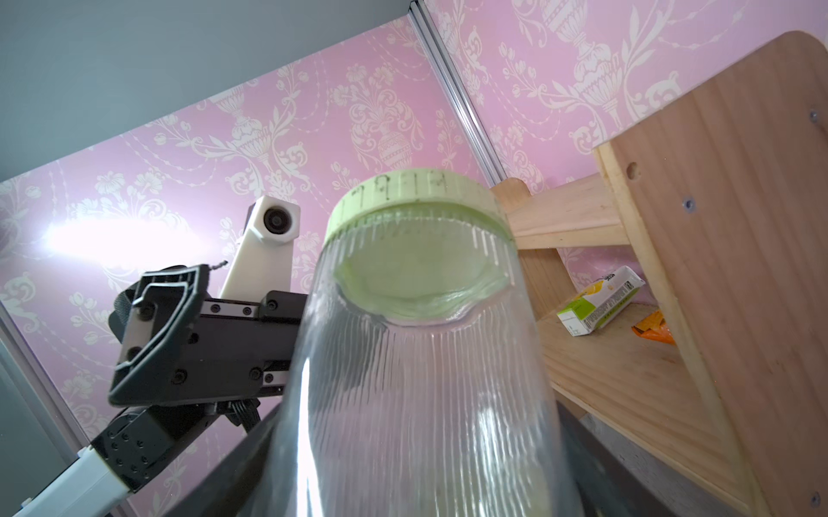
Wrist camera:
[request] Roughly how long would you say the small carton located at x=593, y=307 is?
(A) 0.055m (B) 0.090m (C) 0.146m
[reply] (C) 0.146m
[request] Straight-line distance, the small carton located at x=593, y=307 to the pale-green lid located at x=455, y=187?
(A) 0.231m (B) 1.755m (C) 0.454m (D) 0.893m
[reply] (C) 0.454m
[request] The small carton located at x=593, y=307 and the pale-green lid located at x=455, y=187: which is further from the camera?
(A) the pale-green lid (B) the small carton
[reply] (B) the small carton
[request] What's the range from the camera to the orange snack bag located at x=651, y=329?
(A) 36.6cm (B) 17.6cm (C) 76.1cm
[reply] (A) 36.6cm
